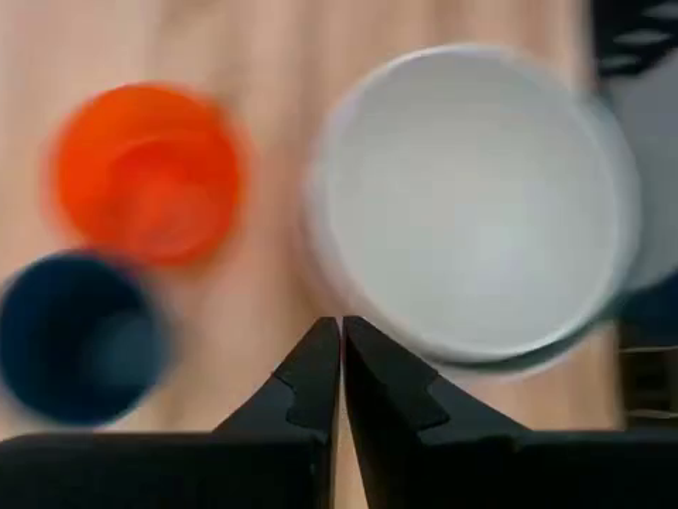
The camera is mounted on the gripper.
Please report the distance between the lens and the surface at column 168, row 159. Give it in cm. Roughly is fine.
31 centimetres
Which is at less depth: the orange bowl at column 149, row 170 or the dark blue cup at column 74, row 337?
The dark blue cup
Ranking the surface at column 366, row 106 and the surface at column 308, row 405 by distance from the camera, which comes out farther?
The surface at column 366, row 106
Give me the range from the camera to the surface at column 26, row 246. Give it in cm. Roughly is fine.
28 centimetres
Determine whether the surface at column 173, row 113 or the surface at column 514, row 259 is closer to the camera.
The surface at column 514, row 259
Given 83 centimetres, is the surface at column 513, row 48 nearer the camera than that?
Yes
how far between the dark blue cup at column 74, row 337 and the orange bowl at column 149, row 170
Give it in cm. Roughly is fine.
13 centimetres
